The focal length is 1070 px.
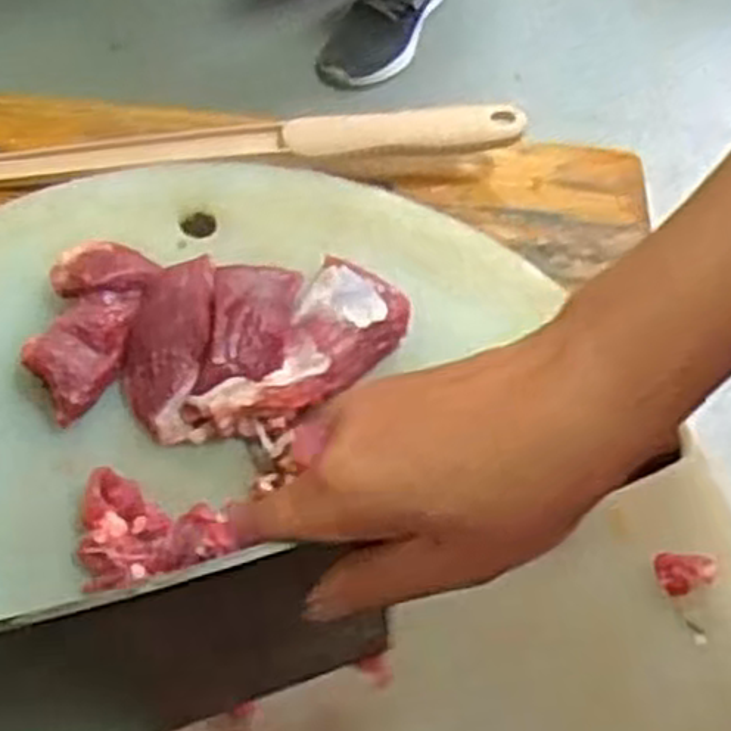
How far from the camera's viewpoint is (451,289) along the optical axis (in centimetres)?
50.7

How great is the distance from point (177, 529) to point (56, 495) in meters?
0.057

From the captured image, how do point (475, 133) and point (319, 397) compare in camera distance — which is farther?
point (475, 133)

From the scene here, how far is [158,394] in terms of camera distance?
1.488ft

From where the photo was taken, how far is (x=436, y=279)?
0.508m

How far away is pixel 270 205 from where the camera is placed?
0.513m

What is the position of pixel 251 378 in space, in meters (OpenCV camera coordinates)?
(-0.048, 0.005, 0.449)

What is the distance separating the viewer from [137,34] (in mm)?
1696

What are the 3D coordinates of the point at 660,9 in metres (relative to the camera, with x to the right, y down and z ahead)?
(0.510, -0.626, 1.965)

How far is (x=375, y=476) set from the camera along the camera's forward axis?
308 millimetres

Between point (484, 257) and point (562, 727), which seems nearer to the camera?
point (562, 727)

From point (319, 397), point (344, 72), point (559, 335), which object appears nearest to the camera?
point (559, 335)

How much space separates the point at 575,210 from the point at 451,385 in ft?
0.913

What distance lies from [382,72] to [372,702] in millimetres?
1381

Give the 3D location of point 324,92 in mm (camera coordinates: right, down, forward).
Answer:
(-65, -425, 1657)

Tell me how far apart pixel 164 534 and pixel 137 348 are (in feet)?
0.281

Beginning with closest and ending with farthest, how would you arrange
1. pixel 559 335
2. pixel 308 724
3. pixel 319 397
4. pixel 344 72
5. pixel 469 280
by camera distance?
pixel 559 335 < pixel 308 724 < pixel 319 397 < pixel 469 280 < pixel 344 72

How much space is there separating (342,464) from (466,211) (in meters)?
0.270

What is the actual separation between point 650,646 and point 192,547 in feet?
0.598

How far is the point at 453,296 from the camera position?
1.660ft

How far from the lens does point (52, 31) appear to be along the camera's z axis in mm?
1630

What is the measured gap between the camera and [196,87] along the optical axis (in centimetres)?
165.5

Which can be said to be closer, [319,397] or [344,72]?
[319,397]
